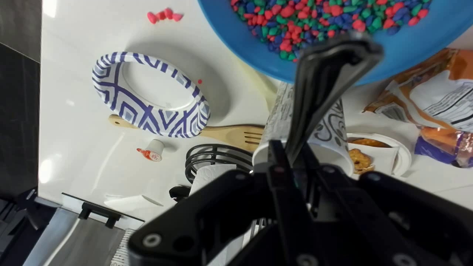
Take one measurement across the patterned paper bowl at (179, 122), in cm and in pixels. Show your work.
True size ≈ 14.6 cm
Edge pixels: (95, 65), (207, 122)
Size in pixels = √((207 - 95)² + (122 - 65)²) = 126 px
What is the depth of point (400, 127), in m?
0.332
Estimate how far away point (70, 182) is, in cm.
82.1
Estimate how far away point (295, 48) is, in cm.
22.2
